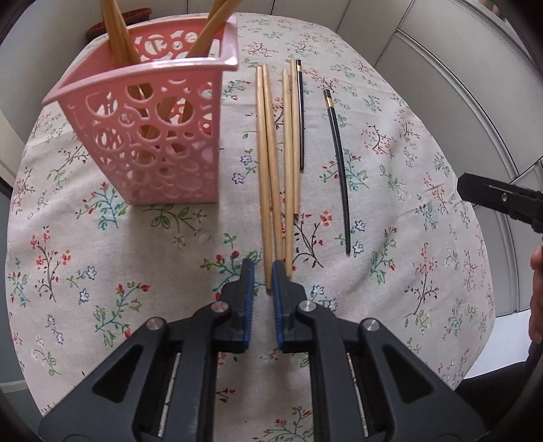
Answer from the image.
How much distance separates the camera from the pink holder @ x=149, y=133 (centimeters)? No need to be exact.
approx. 7 cm
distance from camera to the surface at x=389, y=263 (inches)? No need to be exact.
approx. 6 in
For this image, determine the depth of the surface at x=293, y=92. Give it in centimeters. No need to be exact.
approx. 20 cm
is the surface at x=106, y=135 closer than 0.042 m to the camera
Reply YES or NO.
NO
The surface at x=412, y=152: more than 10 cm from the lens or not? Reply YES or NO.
YES
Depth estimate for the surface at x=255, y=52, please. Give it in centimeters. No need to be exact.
approx. 23 cm
